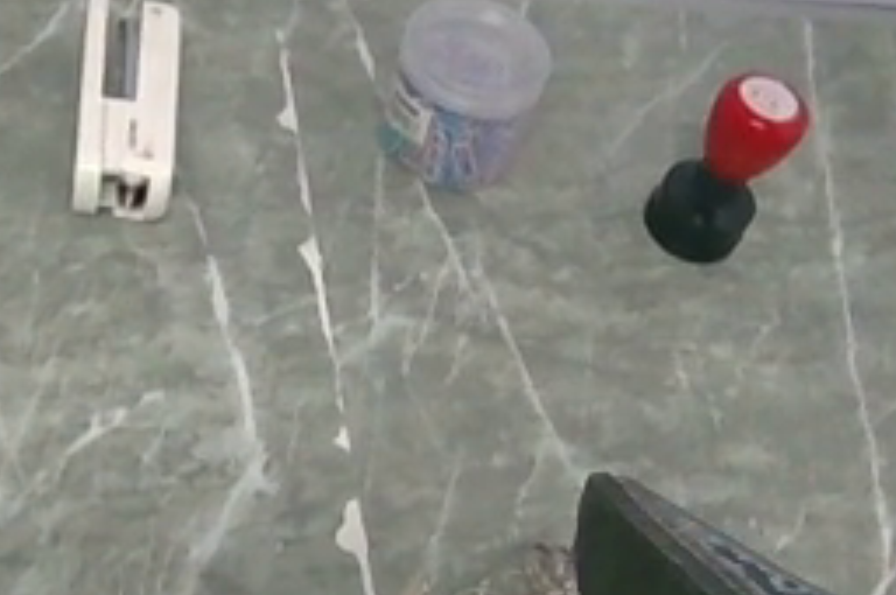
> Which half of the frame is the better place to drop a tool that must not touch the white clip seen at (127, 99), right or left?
right
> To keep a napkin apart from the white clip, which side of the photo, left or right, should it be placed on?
right
